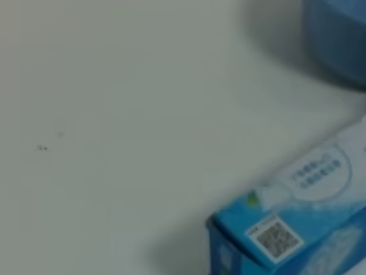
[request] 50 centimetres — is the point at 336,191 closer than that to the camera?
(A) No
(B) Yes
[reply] B
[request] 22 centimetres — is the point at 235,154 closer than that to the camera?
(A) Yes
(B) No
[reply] B
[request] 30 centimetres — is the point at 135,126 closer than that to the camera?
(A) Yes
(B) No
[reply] B
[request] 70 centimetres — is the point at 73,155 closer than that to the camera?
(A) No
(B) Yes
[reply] B
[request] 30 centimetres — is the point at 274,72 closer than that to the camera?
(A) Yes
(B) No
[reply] B
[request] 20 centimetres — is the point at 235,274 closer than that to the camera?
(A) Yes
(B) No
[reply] B
